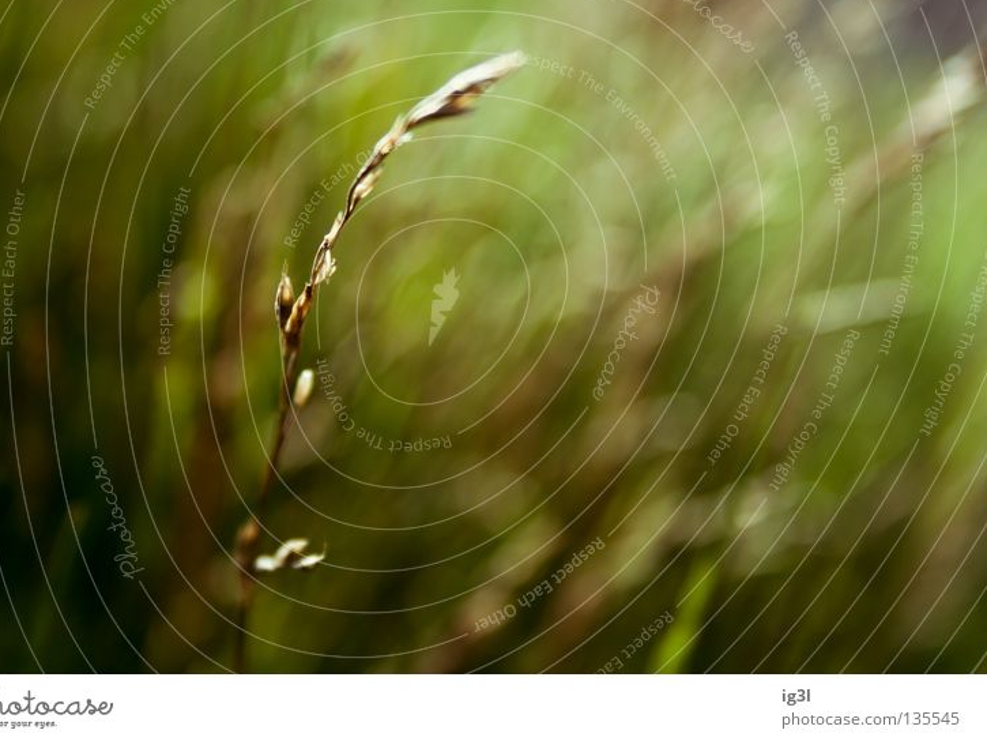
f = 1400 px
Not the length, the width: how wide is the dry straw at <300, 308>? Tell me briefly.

The dry straw at <300, 308> measures 0.5 cm across.

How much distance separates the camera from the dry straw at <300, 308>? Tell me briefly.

The dry straw at <300, 308> lies at roughly 18.9 cm from the camera.

